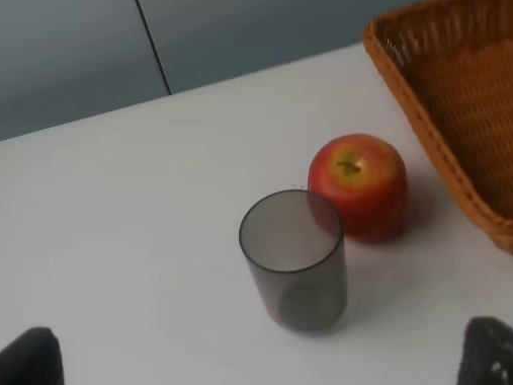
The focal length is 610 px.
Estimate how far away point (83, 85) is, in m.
0.74
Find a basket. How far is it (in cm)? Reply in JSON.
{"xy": [478, 92], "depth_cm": 58.7}
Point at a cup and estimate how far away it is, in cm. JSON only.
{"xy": [294, 257], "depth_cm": 44.6}
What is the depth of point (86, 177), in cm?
62.6
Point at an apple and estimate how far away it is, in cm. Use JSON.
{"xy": [358, 183], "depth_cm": 46.1}
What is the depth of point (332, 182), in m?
0.46
